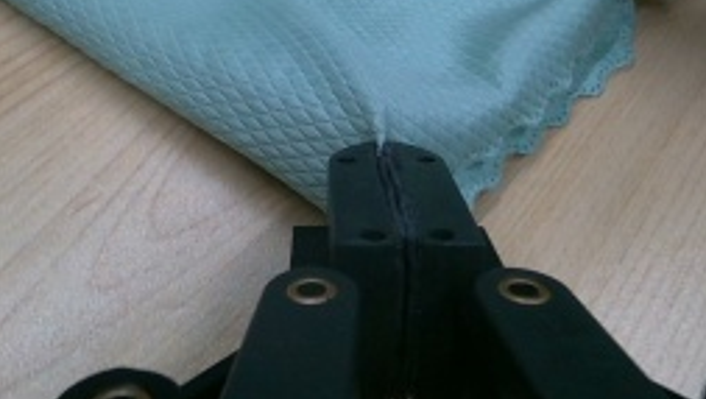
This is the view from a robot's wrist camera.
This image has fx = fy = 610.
Along the viewing direction, how far away is the point at (99, 272)? [millimeters]

~115 mm

I'd like to know which is nearer the camera: the point at (361, 179) or the point at (679, 230).

the point at (361, 179)

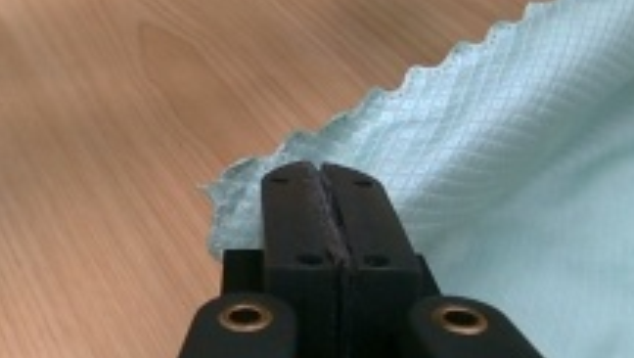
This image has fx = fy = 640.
Along the viewing direction, how far away is the point at (71, 154)? [millimeters]

~204 mm

